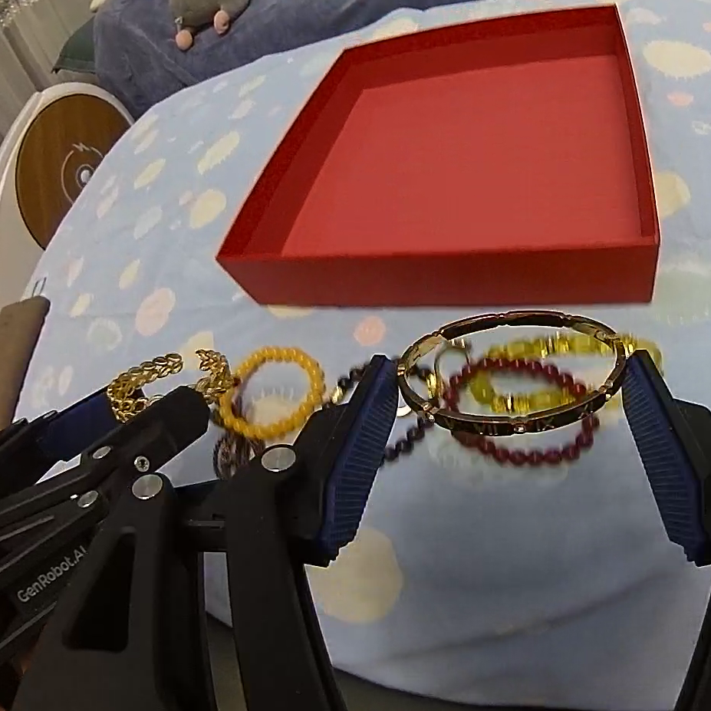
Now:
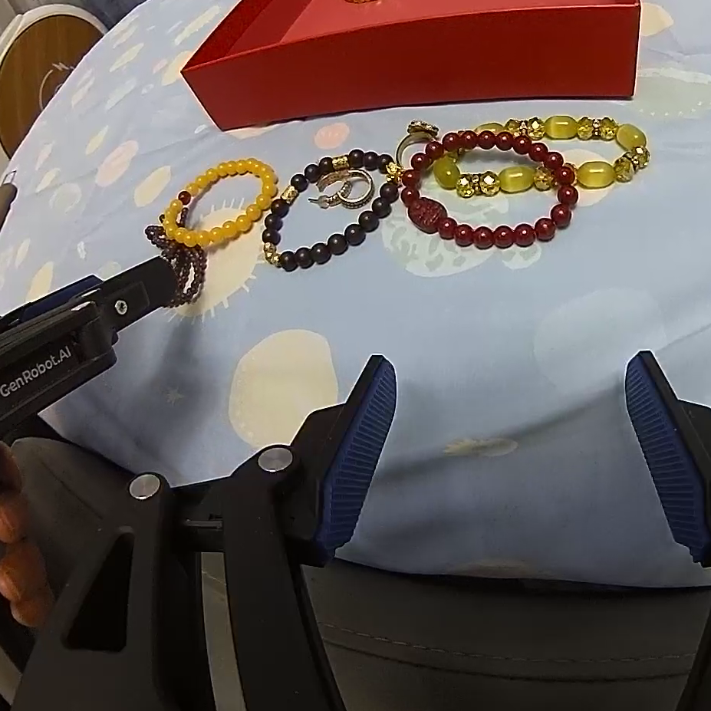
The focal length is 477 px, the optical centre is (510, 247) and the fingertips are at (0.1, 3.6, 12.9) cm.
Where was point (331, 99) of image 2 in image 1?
[365, 295]
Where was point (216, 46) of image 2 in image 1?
[245, 228]
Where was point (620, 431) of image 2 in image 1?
[633, 614]
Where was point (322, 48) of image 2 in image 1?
[355, 264]
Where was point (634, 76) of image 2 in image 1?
[653, 284]
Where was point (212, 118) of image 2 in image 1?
[249, 293]
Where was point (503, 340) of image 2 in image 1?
[537, 547]
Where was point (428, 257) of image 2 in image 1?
[470, 471]
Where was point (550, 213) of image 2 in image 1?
[575, 439]
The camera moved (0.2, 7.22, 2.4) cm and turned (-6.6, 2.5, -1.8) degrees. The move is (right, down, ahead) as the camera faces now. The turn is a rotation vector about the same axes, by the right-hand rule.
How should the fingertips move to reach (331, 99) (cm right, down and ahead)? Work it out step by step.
Same point in image 1: (365, 295)
Lens distortion: too large to triangulate
Estimated depth ≈ 22.5 cm
Right of the camera ≈ -9.2 cm
Down from the camera ≈ -7.6 cm
From the fingertips = (right, down, depth) - fingertips = (-9.2, -7.6, 22.5) - (0.1, 3.6, 12.9) = (-9.3, -11.2, 9.6) cm
Between the fingers? no
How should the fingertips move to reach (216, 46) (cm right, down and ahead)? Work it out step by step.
Same point in image 1: (245, 228)
Lens distortion: too large to triangulate
Estimated depth ≈ 23.2 cm
Right of the camera ≈ -18.0 cm
Down from the camera ≈ -12.3 cm
From the fingertips = (right, down, depth) - fingertips = (-18.0, -12.3, 23.2) - (0.1, 3.6, 12.9) = (-18.1, -15.9, 10.3) cm
Between the fingers? no
